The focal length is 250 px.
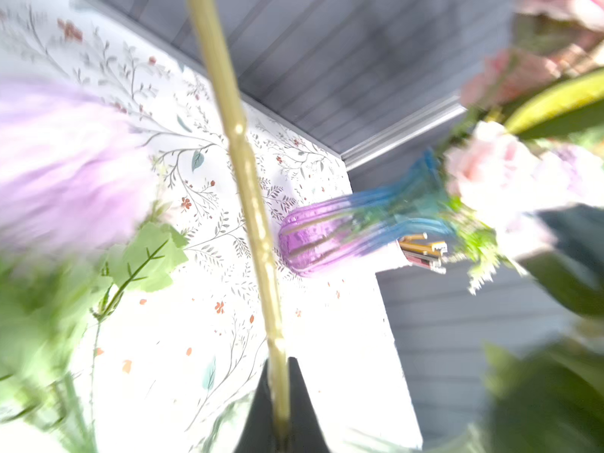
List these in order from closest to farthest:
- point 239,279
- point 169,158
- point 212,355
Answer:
point 212,355, point 169,158, point 239,279

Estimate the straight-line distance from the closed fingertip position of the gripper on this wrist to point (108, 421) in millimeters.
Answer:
171

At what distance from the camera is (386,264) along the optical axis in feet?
1.673

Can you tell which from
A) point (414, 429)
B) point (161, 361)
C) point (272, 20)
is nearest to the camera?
point (161, 361)

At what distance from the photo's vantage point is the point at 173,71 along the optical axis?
1.030ft

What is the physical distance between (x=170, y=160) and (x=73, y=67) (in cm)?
11.0

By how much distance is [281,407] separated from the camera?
0.068 meters

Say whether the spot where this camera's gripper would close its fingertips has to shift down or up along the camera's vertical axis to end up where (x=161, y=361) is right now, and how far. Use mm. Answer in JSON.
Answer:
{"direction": "down", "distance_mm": 58}

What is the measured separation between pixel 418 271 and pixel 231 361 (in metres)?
0.543

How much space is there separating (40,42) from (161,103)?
10.6cm

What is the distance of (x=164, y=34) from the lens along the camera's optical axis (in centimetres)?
33.5

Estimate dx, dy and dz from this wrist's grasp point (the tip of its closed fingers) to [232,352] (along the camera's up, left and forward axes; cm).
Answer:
(-7.6, 6.7, 17.5)

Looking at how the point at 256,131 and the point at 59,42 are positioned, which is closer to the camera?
the point at 59,42

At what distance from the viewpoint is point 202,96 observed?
34.5cm

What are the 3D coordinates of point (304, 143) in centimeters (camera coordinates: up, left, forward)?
(16.9, -0.2, 55.6)

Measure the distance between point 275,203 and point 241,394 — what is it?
0.252 m

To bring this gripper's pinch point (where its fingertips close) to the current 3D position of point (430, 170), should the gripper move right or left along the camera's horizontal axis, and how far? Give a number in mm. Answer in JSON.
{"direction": "right", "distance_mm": 139}

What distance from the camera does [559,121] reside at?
0.222 metres

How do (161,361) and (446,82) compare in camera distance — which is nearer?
(161,361)

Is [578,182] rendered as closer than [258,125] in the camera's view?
Yes

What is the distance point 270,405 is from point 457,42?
0.619 meters

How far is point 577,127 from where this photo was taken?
0.219 m

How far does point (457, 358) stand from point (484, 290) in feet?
0.511

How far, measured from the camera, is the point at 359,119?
633 mm

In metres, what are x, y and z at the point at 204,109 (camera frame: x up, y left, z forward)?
(0.152, 0.136, 0.341)

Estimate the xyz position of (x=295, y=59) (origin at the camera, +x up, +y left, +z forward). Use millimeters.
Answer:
(263, 13, 428)

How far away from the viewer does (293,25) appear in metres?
0.373
